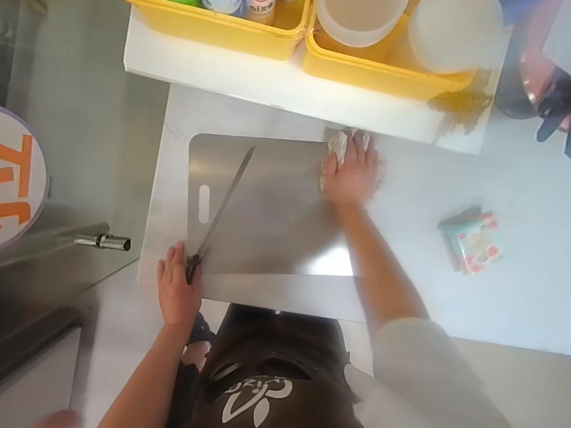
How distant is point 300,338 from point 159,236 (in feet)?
1.328

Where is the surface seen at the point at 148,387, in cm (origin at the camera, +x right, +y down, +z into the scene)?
(-21.2, 26.8, 40.4)

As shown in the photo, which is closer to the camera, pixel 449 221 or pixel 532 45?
pixel 532 45

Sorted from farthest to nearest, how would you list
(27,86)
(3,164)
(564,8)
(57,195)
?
(57,195), (27,86), (564,8), (3,164)

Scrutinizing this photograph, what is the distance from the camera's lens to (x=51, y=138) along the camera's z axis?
1364 millimetres

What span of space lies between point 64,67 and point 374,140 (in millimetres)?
1604

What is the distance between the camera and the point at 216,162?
1.869 feet

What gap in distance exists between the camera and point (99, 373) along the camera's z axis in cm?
134.9

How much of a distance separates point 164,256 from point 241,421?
0.374 m

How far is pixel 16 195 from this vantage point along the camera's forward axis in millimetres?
290

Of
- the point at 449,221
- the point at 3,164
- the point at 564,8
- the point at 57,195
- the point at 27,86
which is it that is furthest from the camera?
the point at 57,195

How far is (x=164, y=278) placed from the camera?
543mm

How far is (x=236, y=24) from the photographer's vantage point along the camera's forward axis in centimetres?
32.2

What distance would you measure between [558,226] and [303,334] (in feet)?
4.401

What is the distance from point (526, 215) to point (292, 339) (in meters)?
1.380

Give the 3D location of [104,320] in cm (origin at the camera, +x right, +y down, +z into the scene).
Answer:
(-96.8, 57.1, 139.8)

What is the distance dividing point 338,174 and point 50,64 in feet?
5.145

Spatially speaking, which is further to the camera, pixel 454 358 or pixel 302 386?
pixel 302 386

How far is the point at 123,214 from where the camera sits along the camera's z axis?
1.744 meters

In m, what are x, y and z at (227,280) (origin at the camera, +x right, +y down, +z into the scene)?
(-0.128, 0.148, 0.582)

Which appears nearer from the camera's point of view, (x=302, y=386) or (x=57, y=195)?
(x=302, y=386)

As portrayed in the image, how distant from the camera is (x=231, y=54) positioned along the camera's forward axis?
42.4cm

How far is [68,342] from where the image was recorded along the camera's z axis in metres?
1.209
